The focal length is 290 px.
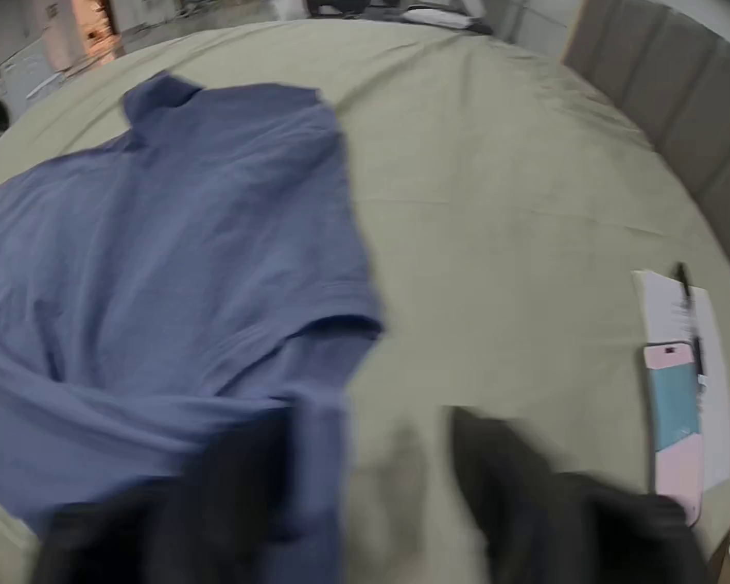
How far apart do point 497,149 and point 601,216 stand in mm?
118

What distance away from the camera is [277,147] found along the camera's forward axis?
0.19m

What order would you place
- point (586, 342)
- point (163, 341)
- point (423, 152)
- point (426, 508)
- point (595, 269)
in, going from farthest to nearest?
point (423, 152) → point (595, 269) → point (586, 342) → point (163, 341) → point (426, 508)

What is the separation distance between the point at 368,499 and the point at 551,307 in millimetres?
148

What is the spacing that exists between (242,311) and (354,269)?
6.2cm

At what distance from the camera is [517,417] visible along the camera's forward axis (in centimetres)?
12.5

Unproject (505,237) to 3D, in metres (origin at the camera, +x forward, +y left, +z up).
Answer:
(0.181, -0.095, 0.036)

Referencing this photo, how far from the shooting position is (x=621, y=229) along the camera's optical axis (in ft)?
0.67

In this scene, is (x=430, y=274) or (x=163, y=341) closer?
(x=163, y=341)

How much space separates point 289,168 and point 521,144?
23.0cm

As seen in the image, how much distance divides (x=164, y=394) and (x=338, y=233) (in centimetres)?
12.6

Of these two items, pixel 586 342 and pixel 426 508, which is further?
pixel 586 342

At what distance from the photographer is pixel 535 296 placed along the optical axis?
0.16 m

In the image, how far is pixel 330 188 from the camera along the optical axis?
0.613 ft

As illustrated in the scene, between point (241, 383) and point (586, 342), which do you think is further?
point (586, 342)

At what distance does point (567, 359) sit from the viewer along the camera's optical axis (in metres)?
0.14

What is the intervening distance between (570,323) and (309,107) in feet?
0.88

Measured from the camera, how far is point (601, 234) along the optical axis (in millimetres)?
197

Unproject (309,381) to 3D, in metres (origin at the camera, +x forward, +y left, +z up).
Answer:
(0.117, 0.023, -0.037)

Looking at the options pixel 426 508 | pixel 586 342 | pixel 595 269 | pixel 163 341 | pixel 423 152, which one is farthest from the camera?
pixel 423 152

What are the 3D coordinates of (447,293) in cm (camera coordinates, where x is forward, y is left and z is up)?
(15.6, -4.5, -0.1)

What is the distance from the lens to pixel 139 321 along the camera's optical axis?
0.429ft

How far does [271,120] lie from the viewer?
0.714 feet
